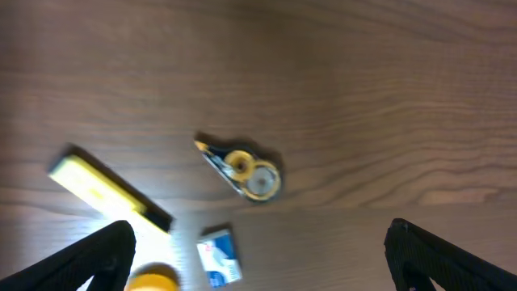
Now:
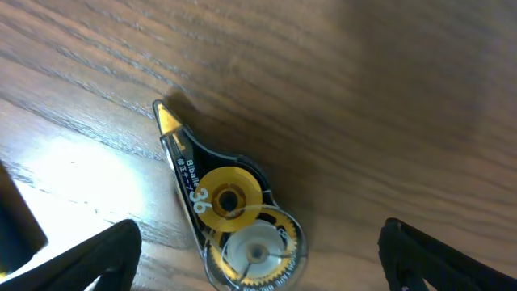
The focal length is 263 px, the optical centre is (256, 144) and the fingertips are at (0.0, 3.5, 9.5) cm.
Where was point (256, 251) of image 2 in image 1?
[261, 182]
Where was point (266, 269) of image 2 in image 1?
[269, 187]
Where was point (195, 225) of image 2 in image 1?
[231, 181]
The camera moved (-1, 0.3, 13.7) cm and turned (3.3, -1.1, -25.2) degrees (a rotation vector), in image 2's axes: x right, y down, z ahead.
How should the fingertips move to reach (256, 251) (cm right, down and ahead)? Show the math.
Same point in image 1: (261, 182)
Lens distortion: small
Without the rotation = (261, 182) rotated by (-3.3, 1.1, 25.2) degrees = (246, 197)
Disparity in y = 197 - 251 = -54 px
Pixels from centre = 197 - 144 = 53 px
Depth = (focal length * move down - pixels from centre * move ahead) / disparity = (263 * 0.3 - 53 * 13.7) / (-54) = (78.9 - 726.1) / (-54) = -647.2 / (-54) = 12.0 cm
Right of the camera = (x - centre x) * depth / focal length = (256 - 256) * 12.0 / 263 = 0.0 cm
Down from the camera = (y - centre y) * depth / focal length = (251 - 144) * 12.0 / 263 = 4.9 cm
Offset = (right, down, depth) - fingertips = (0.0, 4.9, 12.0) - (0.0, 3.5, 9.5) = (0.0, 1.4, 2.5) cm
Between the fingers? no
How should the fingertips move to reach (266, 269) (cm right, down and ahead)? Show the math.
Same point in image 1: (269, 187)
Lens distortion: small
Without the rotation = (269, 187) rotated by (-3.3, 1.1, 25.2) degrees = (251, 205)
Disparity in y = 205 - 269 = -64 px
Pixels from centre = 205 - 144 = 61 px
Depth = (focal length * move down - pixels from centre * move ahead) / disparity = (263 * 0.3 - 61 * 13.7) / (-64) = (78.9 - 835.7) / (-64) = -756.8 / (-64) = 11.8 cm
Right of the camera = (x - centre x) * depth / focal length = (266 - 256) * 11.8 / 263 = 0.4 cm
Down from the camera = (y - centre y) * depth / focal length = (269 - 144) * 11.8 / 263 = 5.6 cm
Offset = (right, down, depth) - fingertips = (0.4, 5.6, 11.8) - (0.0, 3.5, 9.5) = (0.4, 2.1, 2.3) cm
Between the fingers? no
